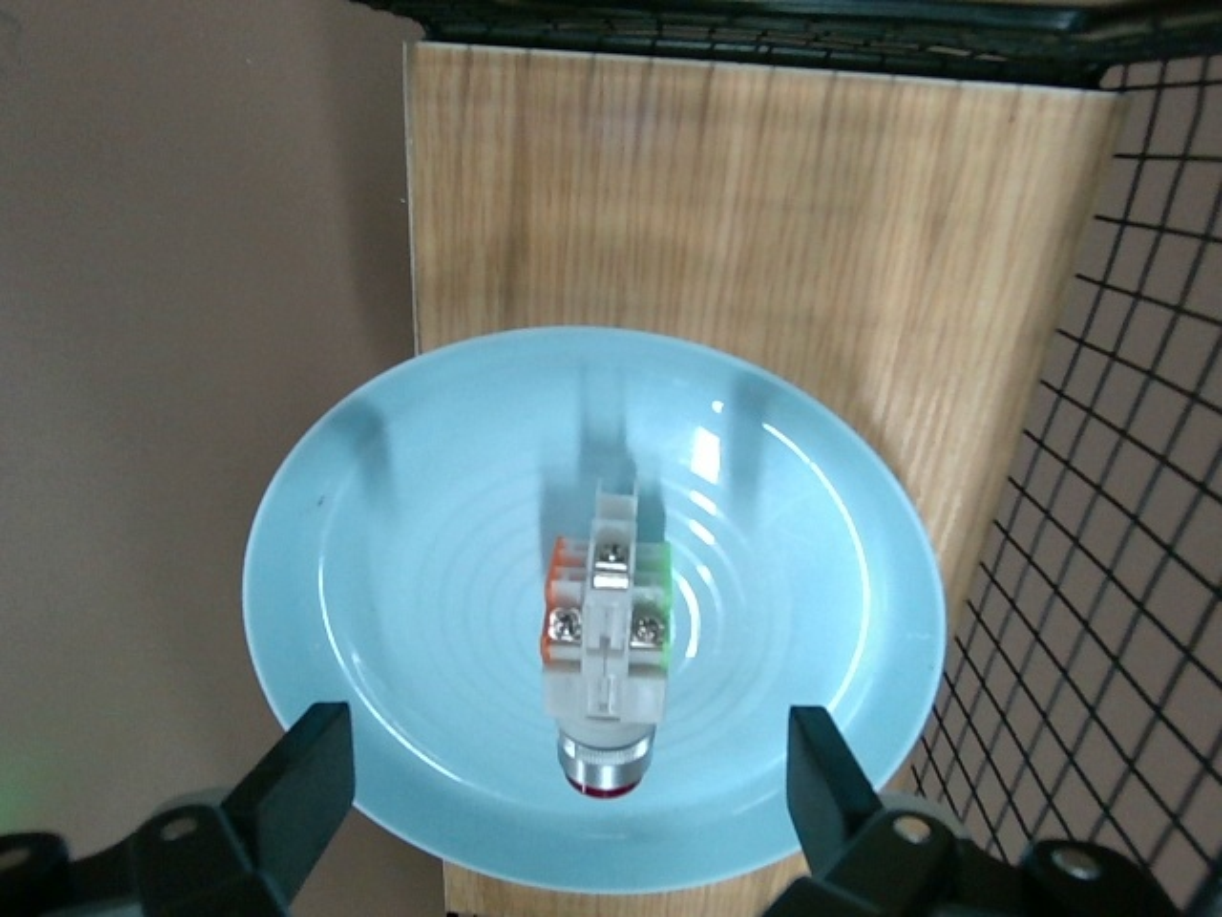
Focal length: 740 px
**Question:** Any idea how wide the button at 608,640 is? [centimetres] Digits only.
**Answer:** 3

